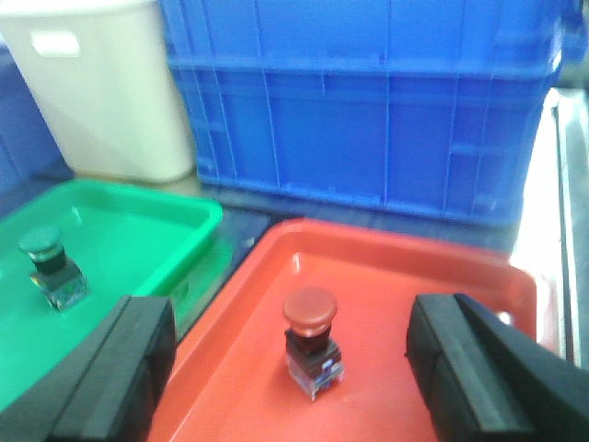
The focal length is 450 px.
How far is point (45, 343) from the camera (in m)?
0.414
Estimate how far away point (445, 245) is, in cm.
41.8
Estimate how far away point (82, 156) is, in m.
0.669
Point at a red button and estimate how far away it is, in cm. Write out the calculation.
Location: (311, 343)
Endpoints: (306, 288), (318, 392)
Size in the image = √((318 - 306)² + (392 - 288)²) = 105 px
Actual size ≈ 7.8 cm
Distance from the camera = focal length × actual size / size in the image = 450 × 7.8 / 105 = 33.4 cm
